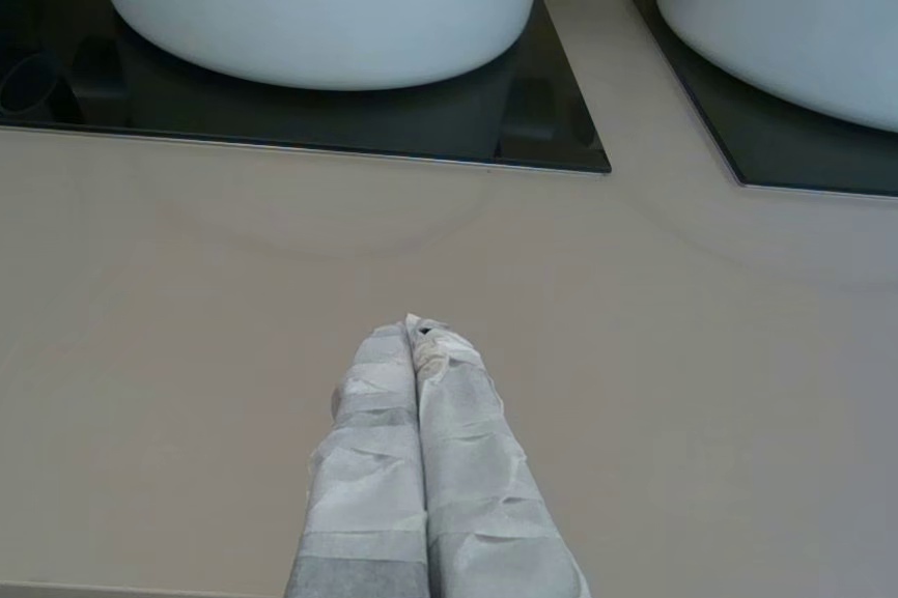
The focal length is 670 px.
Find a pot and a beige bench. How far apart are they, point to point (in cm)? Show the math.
Pot: at (324, 37), depth ≈ 39.0 cm
Beige bench: at (2, 342), depth ≈ 29.1 cm
Gap in the image plane ≈ 22.9 cm
Depth gap = 39.0 - 29.1 = 9.9 cm
Distance = √(gap in the image plane² + depth gap²) = √(22.9² + 9.9²) = 24.9 cm
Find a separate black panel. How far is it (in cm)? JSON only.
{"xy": [863, 171], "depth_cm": 41.5}
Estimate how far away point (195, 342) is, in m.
0.298
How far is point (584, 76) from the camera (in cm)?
47.3
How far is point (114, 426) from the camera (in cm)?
26.8
